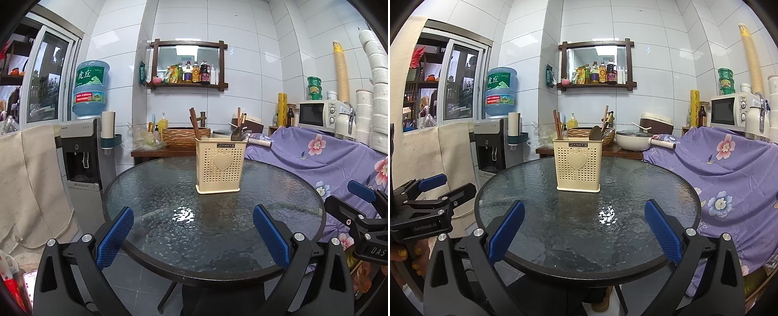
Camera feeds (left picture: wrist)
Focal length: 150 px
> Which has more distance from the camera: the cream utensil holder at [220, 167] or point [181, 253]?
the cream utensil holder at [220, 167]
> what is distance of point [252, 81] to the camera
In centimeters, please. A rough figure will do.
132 cm
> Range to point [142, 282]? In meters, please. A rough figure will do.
0.68 m
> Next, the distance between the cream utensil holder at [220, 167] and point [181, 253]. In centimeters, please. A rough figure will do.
26 cm
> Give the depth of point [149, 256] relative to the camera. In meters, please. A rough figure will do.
0.20 m
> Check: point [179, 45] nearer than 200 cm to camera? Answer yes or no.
yes
